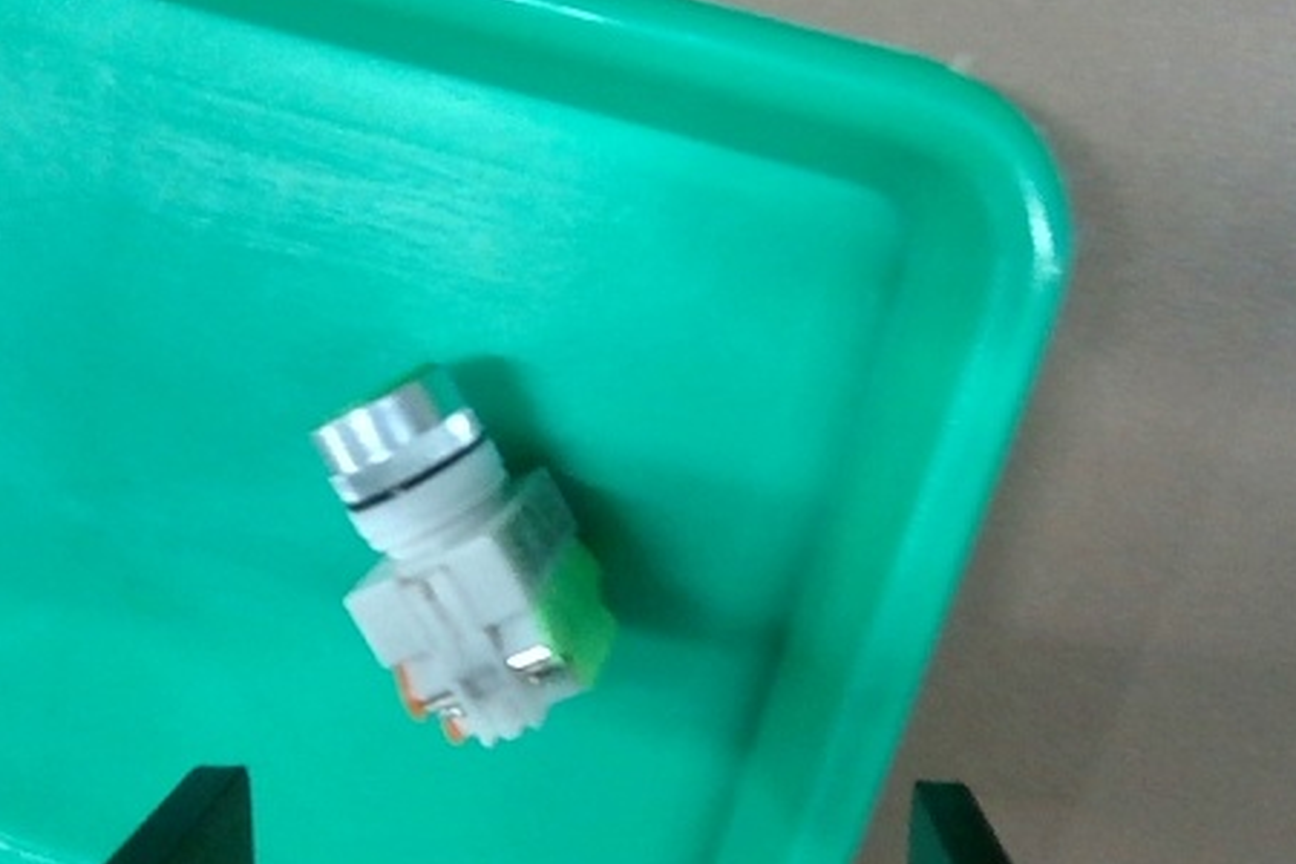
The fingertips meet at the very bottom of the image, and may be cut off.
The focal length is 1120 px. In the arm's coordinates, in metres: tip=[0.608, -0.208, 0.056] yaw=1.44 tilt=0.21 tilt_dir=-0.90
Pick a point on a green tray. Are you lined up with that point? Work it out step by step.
Green tray: at (119, 165)
Where the gripper would land: (641, 670)
Gap right in the image ≈ -0.097 m
Gap up in the image ≈ 0.097 m
Image right, in the arm's axes = (cos(yaw), sin(yaw)) = (cos(1.44), sin(1.44)) = (0.130, 0.991)
Image up, in the arm's axes = (-sin(yaw), cos(yaw)) = (-0.991, 0.130)
Move = gap right × image right + gap up × image up = -0.097 × (0.130, 0.991) + 0.097 × (-0.991, 0.130) = (-0.109, -0.084) m
New position = tip + move = (0.608, -0.208) + (-0.109, -0.084) = (0.499, -0.292) m
Length of the move = √((-0.109)² + (-0.084)²) = 0.138 m
Lined up (within 0.02 m)? 0.138 ≥ 0.02, so no
